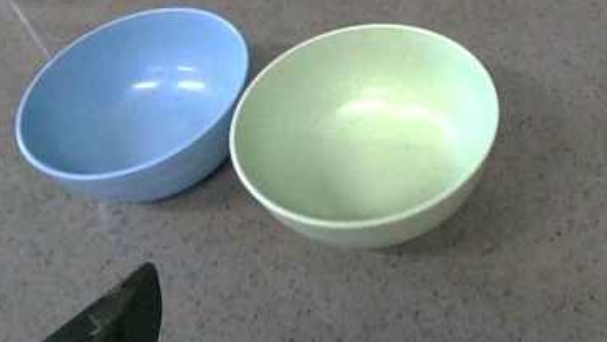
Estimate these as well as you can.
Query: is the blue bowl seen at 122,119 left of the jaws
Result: Yes
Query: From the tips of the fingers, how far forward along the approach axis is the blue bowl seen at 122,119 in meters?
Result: 0.285 m
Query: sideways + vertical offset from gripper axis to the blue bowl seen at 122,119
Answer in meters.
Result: Left: 0.160 m, down: 0.128 m
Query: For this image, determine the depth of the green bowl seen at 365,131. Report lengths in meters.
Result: 0.381 m
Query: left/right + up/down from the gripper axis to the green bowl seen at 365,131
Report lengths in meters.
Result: Left: 0.008 m, down: 0.119 m
